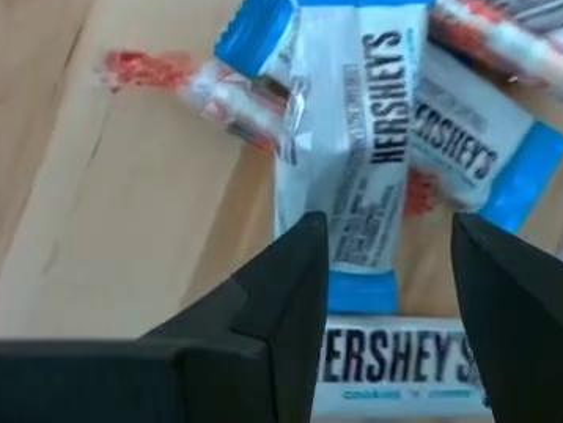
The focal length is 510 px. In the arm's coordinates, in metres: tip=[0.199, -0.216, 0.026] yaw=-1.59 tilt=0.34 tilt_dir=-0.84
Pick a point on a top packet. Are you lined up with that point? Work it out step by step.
Top packet: pixel (349, 125)
Spot straight below the gripper: (376, 219)
Error right in the picture ≈ -0.007 m
Error up in the picture ≈ 0.023 m
Picture right, in the arm's axes = (cos(yaw), sin(yaw)) = (cos(-1.59), sin(-1.59)) = (-0.019, -1.000)
Picture up, in the arm's axes = (-sin(yaw), cos(yaw)) = (1.000, -0.019)
Move = error right · picture right + error up · picture up = -0.007 · (-0.019, -1.000) + 0.023 · (1.000, -0.019) = (0.023, 0.007) m
New position = tip + move = (0.199, -0.216) + (0.023, 0.007) = (0.222, -0.209) m
Distance to move = √(0.023² + 0.007²) = 0.024 m
Lined up (within 0.02 m)? 0.024 ≥ 0.02, so no
